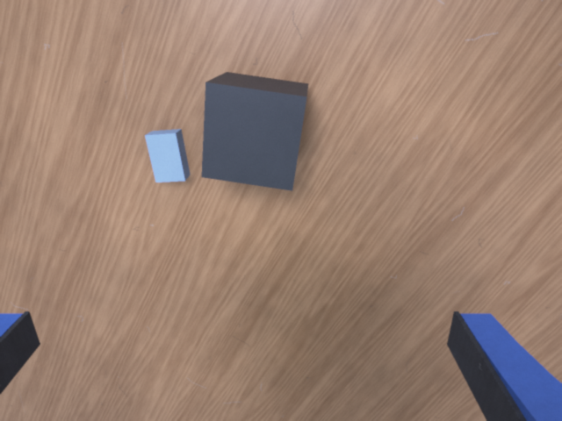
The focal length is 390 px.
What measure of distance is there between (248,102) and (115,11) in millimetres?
88

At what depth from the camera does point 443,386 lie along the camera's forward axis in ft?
0.896

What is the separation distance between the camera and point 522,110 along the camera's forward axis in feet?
0.632

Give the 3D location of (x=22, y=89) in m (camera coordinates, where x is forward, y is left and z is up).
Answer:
(0.208, 0.137, 0.065)

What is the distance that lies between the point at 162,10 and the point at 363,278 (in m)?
0.182

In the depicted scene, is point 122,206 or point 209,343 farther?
point 209,343

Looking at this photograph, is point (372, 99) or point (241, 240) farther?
point (241, 240)

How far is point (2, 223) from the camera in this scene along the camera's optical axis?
245mm

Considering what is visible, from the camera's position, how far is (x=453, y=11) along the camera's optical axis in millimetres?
177

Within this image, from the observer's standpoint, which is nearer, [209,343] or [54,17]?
[54,17]

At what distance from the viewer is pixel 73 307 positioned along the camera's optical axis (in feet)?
0.884

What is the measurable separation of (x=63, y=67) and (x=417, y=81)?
0.587 ft

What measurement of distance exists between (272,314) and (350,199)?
0.313 feet

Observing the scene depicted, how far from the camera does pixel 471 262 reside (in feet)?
0.756

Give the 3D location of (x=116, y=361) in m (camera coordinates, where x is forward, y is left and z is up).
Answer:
(0.288, 0.121, -0.112)

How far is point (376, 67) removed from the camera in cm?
18.9

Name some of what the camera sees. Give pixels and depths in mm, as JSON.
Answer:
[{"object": "block", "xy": [253, 130], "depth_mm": 165}]

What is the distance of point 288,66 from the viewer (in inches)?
7.58
